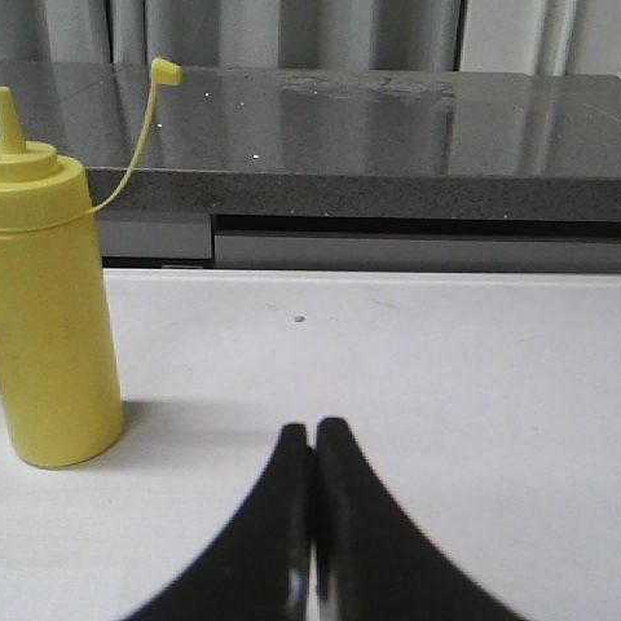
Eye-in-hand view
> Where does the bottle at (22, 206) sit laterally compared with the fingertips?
13.6 centimeters to the left
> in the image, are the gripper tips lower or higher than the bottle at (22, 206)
lower
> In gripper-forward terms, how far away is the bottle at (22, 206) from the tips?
18.7 centimeters
